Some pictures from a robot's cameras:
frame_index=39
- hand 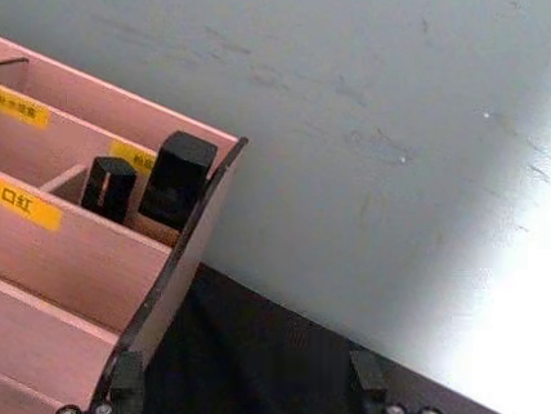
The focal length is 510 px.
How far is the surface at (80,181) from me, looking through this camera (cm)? 30.0 cm.
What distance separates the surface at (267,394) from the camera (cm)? 33.4 cm.
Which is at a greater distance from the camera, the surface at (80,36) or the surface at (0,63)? The surface at (80,36).
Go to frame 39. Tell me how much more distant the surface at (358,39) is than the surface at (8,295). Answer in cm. 16.8 cm.
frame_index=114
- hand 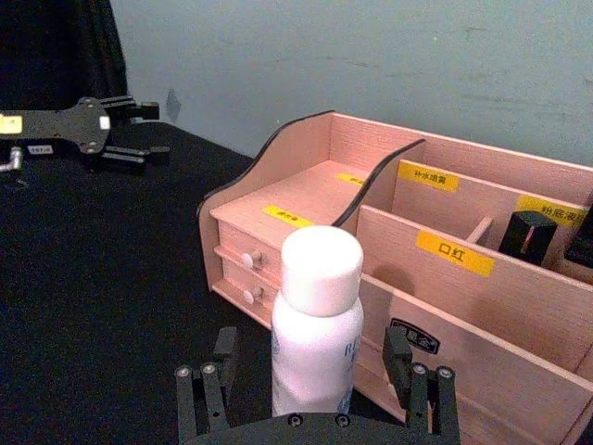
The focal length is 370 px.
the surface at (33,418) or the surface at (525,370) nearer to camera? The surface at (525,370).
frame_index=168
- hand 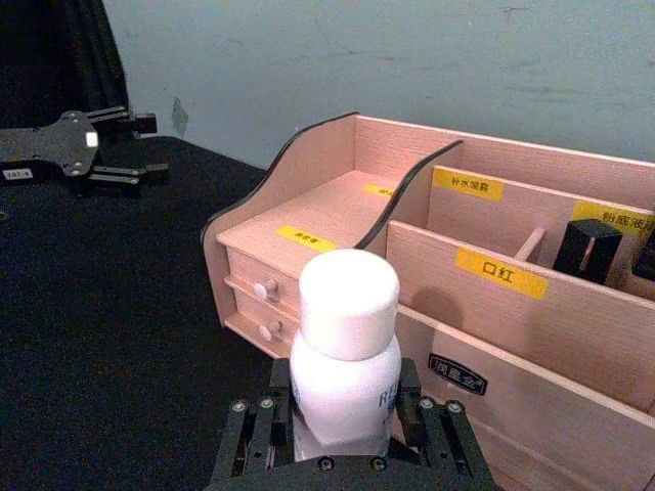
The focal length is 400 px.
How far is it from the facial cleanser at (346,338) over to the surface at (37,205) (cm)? 60.7 cm.
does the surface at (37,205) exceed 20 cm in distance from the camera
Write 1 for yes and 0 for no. 1
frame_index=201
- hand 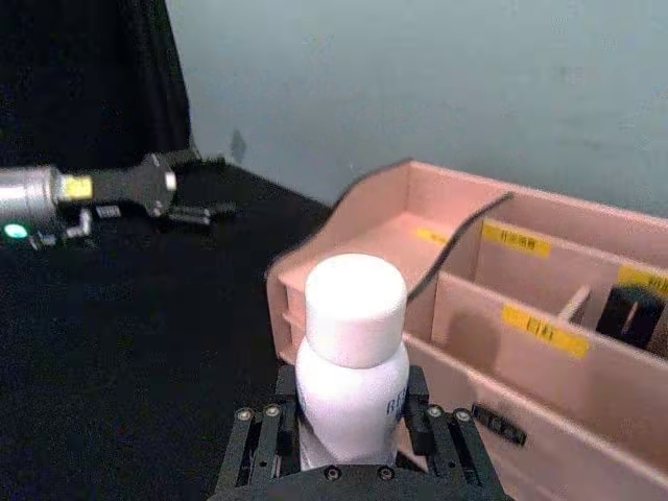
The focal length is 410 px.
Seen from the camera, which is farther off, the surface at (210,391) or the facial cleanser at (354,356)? The surface at (210,391).
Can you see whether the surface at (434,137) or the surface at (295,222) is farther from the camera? The surface at (295,222).
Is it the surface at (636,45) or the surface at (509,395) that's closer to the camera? The surface at (509,395).
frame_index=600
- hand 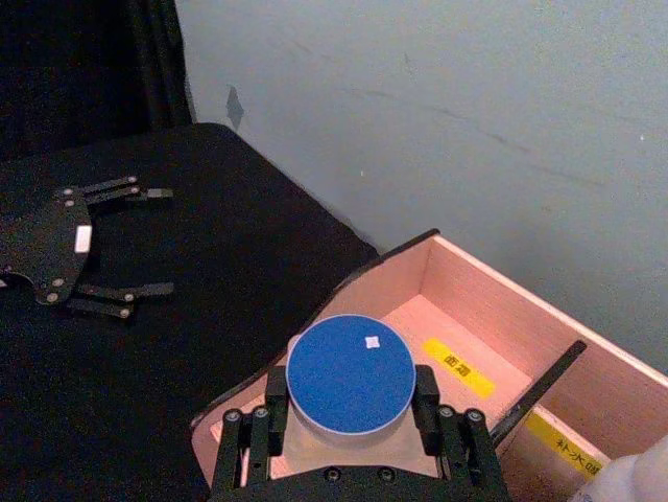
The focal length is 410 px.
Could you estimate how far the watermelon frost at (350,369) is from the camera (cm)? 14.6 cm.
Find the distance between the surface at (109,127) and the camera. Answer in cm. 79.7 cm.
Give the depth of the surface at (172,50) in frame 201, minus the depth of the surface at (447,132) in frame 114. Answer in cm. 49.5 cm.
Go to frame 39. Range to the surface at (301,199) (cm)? 42.0 cm.
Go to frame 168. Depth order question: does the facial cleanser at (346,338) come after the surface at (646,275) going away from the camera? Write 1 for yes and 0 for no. 0
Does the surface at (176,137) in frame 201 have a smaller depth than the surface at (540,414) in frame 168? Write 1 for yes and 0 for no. 0
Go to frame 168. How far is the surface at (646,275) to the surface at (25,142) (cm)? 42.6 cm.
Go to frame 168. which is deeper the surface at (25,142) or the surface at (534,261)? The surface at (25,142).
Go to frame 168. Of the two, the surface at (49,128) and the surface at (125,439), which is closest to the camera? The surface at (125,439).
